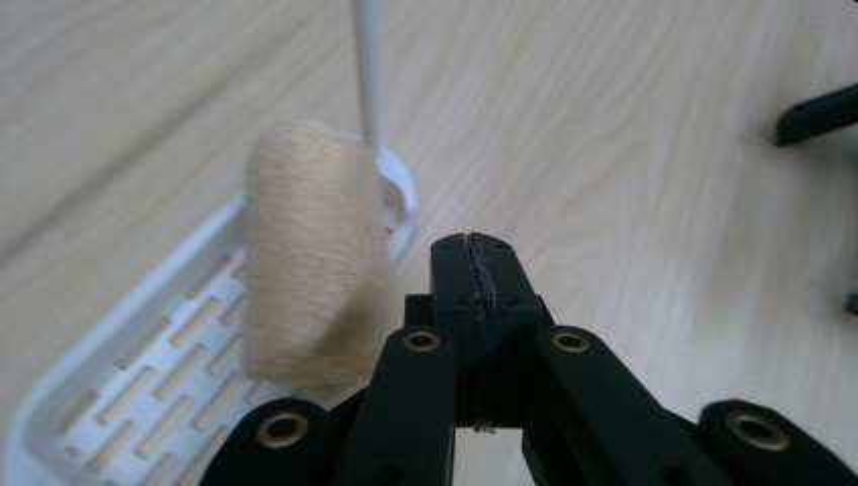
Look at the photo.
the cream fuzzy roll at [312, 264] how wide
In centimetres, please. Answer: 4.2
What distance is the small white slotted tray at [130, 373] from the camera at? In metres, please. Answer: 0.155
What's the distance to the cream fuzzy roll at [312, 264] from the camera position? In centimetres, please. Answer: 12.6
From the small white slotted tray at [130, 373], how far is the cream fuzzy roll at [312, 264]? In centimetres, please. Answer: 8.8
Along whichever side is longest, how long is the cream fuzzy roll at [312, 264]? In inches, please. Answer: 3.2
